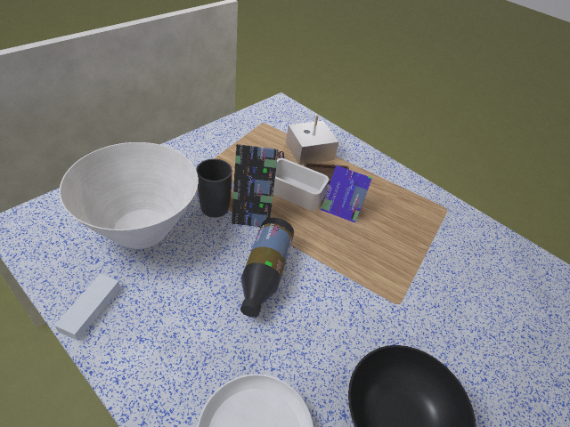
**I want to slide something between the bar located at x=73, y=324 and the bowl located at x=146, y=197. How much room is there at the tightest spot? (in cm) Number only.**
5.5

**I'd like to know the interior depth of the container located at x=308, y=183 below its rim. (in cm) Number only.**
4.0

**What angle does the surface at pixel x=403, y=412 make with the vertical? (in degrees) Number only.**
90

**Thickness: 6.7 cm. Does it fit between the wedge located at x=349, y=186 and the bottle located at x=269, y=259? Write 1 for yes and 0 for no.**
1

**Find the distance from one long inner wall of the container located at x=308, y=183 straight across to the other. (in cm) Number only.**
5.7

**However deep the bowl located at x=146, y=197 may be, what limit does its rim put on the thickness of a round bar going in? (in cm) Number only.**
20.9

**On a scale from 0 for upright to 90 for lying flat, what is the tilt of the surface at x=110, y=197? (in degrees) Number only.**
28

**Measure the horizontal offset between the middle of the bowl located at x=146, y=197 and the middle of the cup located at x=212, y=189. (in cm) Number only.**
14.3

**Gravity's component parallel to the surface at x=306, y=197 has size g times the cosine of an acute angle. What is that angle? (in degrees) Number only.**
0

